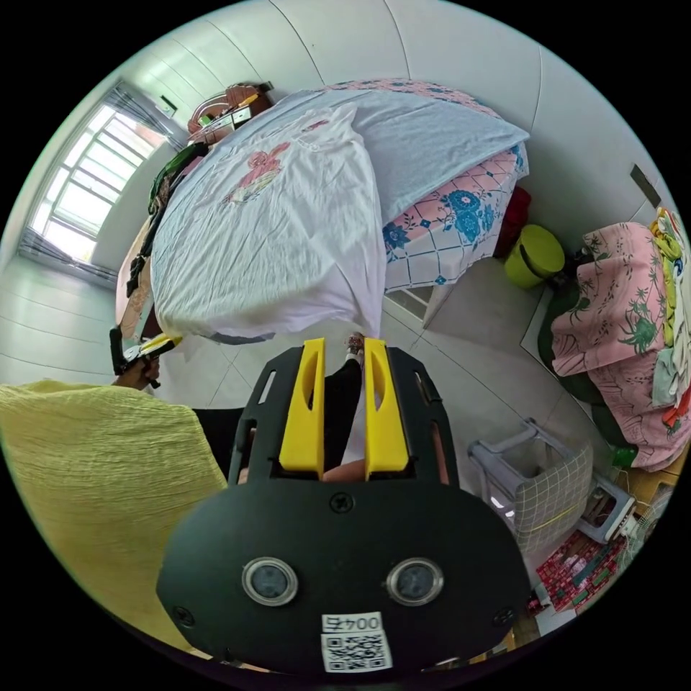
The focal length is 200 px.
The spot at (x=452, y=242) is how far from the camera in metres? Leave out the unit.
0.247
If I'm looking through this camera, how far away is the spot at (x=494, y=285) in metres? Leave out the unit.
1.025
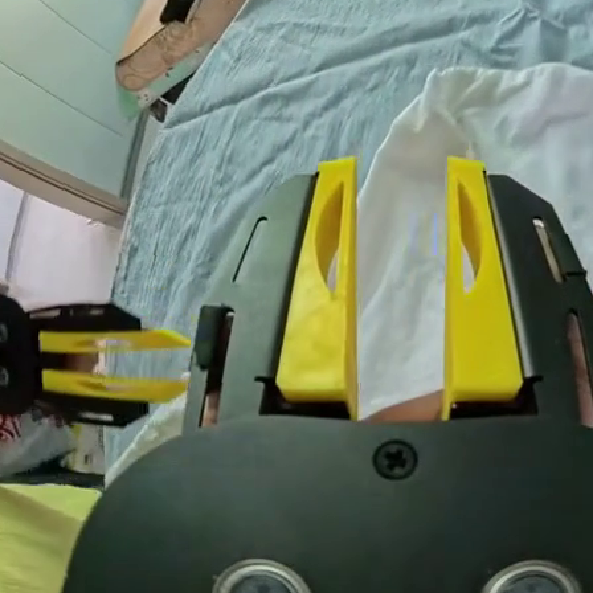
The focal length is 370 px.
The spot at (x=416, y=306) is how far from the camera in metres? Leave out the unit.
0.242
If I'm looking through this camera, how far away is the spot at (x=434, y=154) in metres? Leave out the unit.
0.240
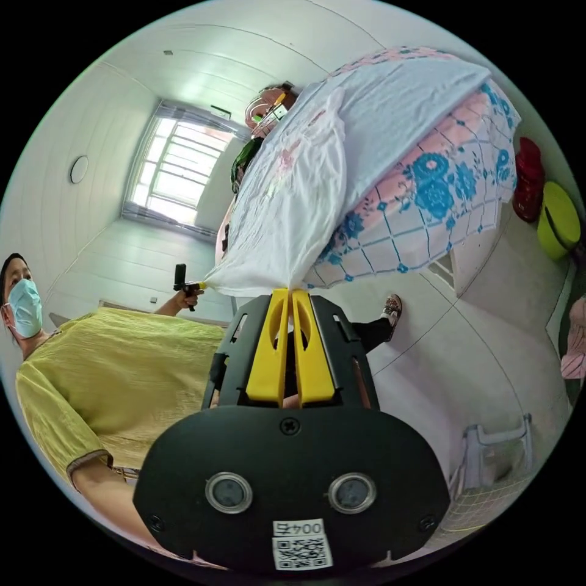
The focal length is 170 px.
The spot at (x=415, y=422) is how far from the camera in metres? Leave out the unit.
0.671
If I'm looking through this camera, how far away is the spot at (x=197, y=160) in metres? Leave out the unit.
2.747
